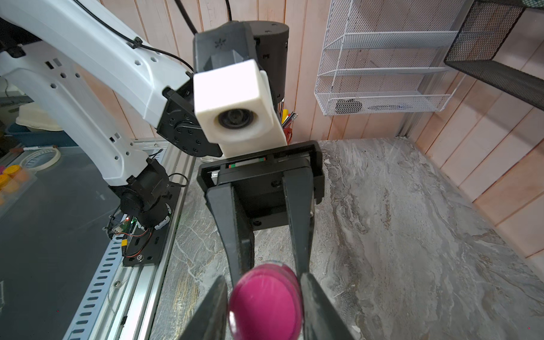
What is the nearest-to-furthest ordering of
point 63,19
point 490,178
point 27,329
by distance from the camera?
point 63,19, point 27,329, point 490,178

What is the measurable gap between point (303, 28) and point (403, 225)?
52.1 cm

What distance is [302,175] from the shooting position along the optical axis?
0.491ft

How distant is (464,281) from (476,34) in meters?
0.462

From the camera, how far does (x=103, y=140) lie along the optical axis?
29.7 centimetres

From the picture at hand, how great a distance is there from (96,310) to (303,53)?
0.704m

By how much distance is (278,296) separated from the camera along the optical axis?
3.26 inches

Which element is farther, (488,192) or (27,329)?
(488,192)

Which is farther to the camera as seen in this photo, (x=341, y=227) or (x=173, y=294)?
(x=341, y=227)

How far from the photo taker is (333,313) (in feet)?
0.230

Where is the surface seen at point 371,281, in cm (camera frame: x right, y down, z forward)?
(18.4, 19.4, 37.9)

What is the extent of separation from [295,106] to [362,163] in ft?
0.898

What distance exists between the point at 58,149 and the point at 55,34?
610mm

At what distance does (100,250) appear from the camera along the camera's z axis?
1.335ft

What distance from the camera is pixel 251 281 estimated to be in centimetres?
8.6

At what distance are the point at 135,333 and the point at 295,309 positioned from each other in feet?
1.244

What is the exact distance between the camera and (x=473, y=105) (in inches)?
21.02

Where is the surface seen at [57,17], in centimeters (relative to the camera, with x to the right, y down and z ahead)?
(-21.3, -14.1, 19.3)

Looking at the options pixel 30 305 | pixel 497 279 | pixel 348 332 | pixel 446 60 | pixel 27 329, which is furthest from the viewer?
pixel 446 60

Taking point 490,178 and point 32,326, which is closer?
point 32,326

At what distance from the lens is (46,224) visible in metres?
0.442

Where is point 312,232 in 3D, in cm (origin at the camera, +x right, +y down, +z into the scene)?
(2.7, 3.9, 13.5)

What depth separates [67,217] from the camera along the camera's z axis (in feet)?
1.503
